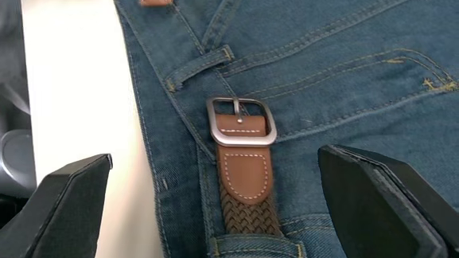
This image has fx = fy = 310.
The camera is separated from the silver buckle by seven inches.
